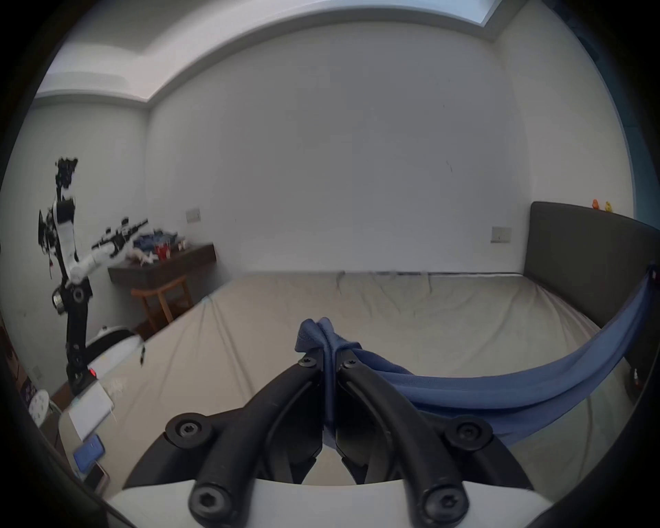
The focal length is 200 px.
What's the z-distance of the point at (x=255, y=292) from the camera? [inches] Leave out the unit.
38.4
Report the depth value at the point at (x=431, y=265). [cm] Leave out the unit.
105.6
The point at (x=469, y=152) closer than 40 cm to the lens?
no
